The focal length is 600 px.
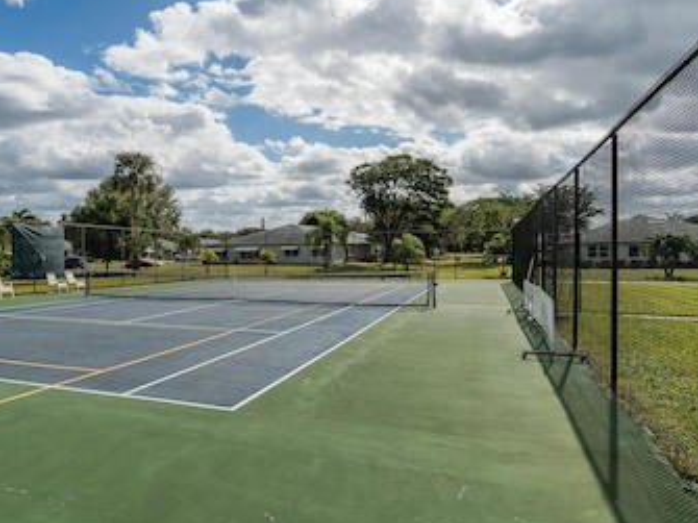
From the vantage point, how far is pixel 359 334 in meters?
12.0

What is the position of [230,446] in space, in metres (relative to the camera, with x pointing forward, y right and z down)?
(4.92, -1.00, 1.53)

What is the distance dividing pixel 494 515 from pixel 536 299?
27.5 ft

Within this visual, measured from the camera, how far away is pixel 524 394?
289 inches

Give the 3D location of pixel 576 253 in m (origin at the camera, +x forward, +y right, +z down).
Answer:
(9.08, 3.02, -0.13)

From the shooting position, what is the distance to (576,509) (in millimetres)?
4174

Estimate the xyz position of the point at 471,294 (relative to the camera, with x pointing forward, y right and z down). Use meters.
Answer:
(23.52, 4.29, 1.21)

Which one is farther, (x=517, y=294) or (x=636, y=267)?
(x=517, y=294)

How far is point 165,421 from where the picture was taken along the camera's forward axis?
5533mm

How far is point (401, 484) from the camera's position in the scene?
4.37m

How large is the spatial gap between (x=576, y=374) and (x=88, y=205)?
5447 cm

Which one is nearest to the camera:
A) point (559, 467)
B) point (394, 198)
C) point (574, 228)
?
point (559, 467)

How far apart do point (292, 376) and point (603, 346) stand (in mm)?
5639

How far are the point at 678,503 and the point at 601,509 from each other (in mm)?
588

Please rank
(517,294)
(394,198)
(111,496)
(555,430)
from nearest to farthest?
(111,496) → (555,430) → (517,294) → (394,198)

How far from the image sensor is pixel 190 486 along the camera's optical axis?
13.3ft

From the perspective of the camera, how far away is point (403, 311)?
55.5 feet

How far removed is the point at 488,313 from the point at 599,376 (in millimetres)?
8014

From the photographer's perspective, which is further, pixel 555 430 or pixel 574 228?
pixel 574 228

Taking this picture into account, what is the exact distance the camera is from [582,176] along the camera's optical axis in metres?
9.62

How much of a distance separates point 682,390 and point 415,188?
59.1m

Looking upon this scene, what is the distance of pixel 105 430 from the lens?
5.18m

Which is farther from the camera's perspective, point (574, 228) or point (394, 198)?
point (394, 198)
